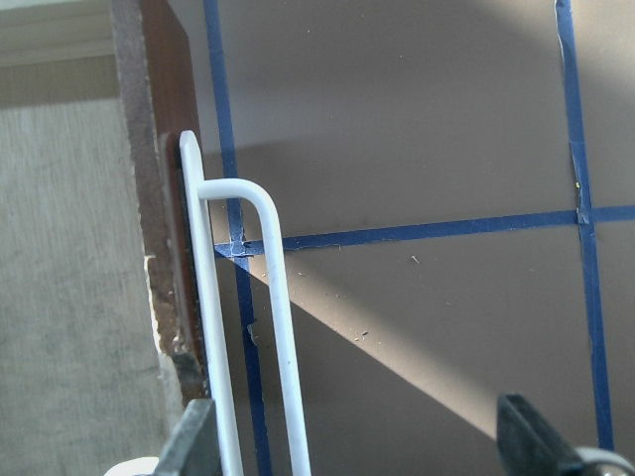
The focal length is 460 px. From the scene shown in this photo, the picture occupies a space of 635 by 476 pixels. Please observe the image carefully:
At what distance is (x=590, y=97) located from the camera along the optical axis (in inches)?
11.99

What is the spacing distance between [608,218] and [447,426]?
0.177m

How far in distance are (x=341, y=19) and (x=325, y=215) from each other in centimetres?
13.5

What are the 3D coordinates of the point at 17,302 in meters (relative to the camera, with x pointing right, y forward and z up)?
(-0.142, 0.216, -0.030)

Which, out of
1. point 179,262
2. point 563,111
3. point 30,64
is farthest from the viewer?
point 563,111

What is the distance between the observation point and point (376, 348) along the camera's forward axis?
1.051 ft

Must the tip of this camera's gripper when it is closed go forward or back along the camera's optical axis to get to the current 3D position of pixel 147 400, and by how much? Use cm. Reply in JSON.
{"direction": "forward", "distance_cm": 6.0}

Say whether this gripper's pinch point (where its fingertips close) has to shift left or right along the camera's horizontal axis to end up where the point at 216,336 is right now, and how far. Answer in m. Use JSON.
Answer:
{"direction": "left", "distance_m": 0.051}

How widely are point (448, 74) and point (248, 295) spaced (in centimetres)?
20.5

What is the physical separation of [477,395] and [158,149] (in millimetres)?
268

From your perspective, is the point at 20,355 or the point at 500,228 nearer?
the point at 20,355

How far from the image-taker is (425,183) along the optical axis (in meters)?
0.315

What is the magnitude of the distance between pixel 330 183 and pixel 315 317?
94mm

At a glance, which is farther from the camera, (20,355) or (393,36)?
(393,36)

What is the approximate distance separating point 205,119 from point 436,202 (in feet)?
0.561

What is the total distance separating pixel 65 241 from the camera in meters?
0.217

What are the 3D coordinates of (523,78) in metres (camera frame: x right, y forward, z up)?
(0.137, 0.307, 0.108)

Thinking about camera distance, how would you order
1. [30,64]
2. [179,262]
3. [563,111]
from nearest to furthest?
1. [179,262]
2. [30,64]
3. [563,111]

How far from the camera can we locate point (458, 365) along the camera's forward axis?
0.316m

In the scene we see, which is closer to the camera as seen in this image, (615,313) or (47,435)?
(47,435)

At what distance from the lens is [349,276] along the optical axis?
32.1 centimetres

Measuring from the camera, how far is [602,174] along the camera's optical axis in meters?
0.305

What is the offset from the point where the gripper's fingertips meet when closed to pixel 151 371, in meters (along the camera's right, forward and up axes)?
(-0.092, 0.059, -0.005)

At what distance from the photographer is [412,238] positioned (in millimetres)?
316

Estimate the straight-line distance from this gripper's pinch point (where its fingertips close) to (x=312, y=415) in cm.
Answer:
17.8

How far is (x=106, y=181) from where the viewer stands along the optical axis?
217mm

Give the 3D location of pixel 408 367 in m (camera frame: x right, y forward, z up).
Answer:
(0.062, 0.319, -0.088)
